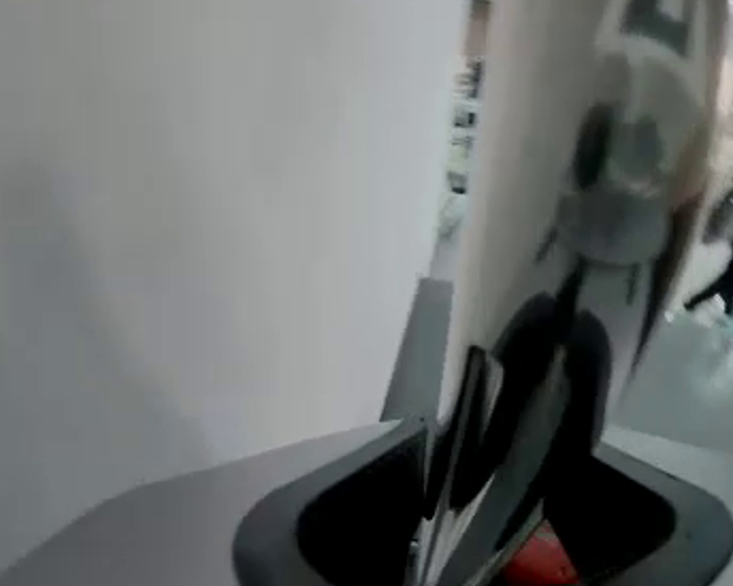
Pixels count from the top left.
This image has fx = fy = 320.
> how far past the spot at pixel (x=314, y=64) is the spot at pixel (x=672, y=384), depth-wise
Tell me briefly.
by 0.731 m
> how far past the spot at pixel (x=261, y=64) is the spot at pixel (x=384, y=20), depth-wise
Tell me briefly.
by 0.185 m
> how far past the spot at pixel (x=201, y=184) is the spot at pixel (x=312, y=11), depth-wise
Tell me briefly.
by 0.044 m
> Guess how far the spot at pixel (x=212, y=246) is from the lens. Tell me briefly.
0.199 m.
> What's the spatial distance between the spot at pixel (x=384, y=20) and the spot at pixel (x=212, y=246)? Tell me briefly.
0.412 m or so.
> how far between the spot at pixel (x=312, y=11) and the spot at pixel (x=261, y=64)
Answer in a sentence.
They're about 0.087 m apart.
